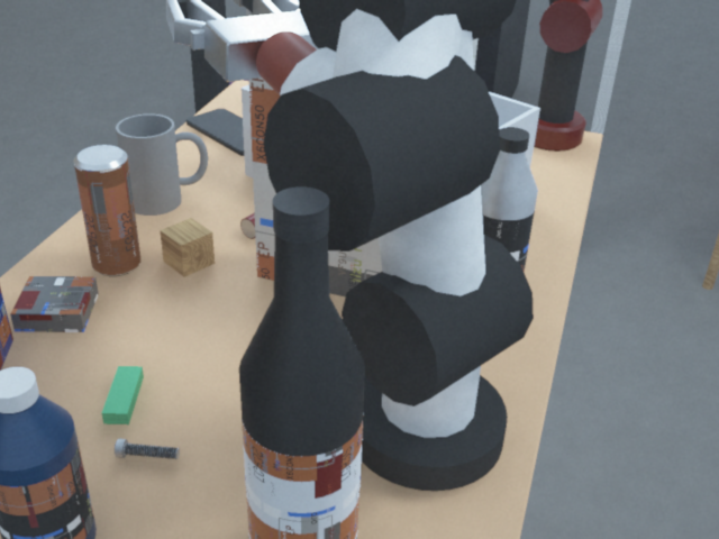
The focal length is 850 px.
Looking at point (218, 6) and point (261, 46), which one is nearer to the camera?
point (261, 46)

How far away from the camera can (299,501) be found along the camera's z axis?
52.1cm

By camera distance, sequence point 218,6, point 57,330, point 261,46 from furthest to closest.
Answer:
point 218,6 → point 57,330 → point 261,46

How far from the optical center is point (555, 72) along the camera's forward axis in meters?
1.146

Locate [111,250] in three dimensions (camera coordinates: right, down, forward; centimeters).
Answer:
(-26.0, -1.9, 88.2)

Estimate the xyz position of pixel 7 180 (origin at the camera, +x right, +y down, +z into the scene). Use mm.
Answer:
(-1147, -291, 2729)

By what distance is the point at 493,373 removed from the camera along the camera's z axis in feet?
2.613

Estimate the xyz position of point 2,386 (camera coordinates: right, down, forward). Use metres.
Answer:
(-0.228, 0.075, 0.535)

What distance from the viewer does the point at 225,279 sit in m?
0.909

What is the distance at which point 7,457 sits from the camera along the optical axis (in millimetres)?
537

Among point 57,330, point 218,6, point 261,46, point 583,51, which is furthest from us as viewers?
point 218,6

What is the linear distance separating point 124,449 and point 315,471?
0.244 meters

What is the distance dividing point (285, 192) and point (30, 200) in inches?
94.24

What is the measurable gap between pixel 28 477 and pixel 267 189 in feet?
1.284

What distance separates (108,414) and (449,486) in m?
0.292

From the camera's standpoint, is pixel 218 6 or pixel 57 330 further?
pixel 218 6

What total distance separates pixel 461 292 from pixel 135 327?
0.373m

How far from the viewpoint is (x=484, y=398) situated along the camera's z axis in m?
0.716

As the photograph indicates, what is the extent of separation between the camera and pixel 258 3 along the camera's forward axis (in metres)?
0.691

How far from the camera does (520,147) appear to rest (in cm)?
78.6

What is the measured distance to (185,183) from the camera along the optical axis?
1033mm

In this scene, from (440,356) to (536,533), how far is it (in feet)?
3.842
